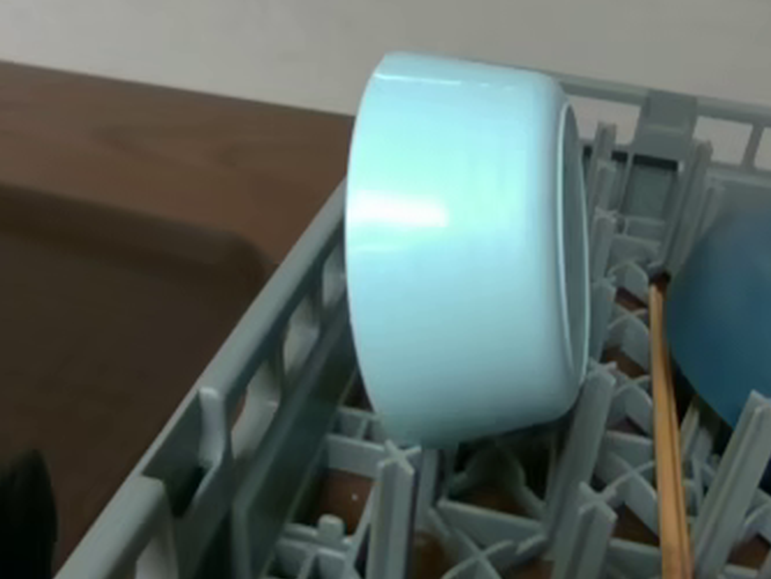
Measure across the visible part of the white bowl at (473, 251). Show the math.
Physical size ≈ 10.1 cm
Opposite edges: (461, 61), (472, 439)
Apparent size = √((472 − 461)² + (439 − 61)²) = 378 px
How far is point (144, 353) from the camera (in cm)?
35.1
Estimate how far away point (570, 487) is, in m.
0.268
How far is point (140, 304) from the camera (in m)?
0.381
